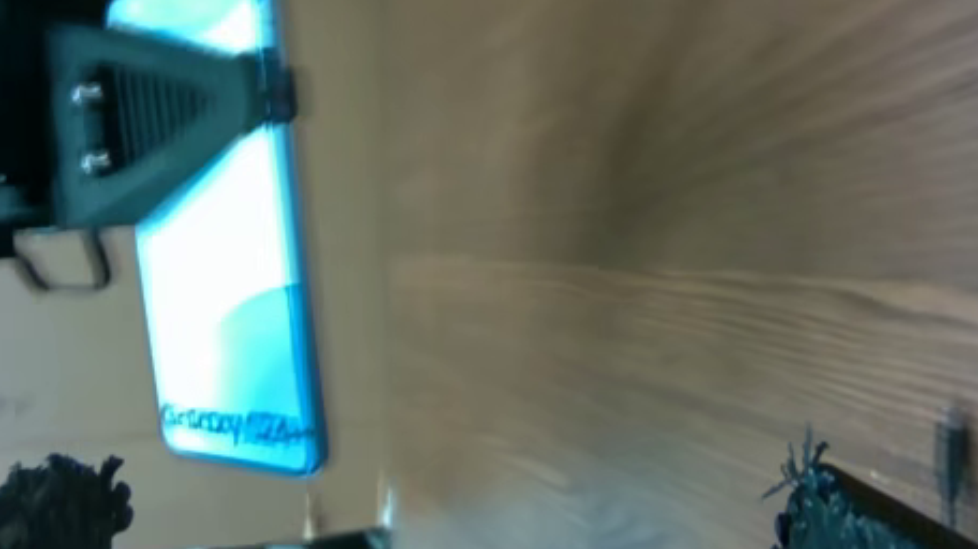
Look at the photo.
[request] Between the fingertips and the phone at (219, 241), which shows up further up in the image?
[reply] The phone at (219, 241).
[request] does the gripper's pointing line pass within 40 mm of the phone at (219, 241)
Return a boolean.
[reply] False
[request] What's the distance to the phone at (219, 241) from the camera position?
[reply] 211 mm.
